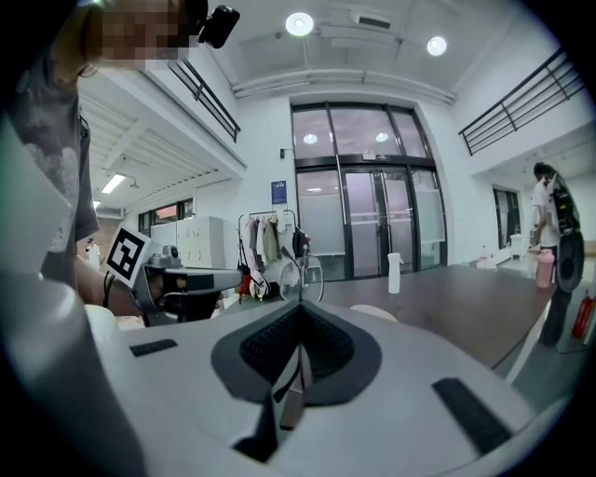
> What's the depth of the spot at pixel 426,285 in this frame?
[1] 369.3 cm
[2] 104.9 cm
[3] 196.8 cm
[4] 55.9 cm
[4]
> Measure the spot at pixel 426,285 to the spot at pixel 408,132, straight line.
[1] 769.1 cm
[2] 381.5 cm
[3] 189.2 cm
[2]
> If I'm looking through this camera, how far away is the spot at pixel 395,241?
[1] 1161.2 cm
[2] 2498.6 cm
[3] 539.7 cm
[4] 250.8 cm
[4]
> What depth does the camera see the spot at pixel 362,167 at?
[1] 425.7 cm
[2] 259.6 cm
[2]
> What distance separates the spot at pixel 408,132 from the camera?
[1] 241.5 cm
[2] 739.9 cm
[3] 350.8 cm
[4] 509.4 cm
[1]
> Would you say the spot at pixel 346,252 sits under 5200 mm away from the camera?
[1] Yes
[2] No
[1]
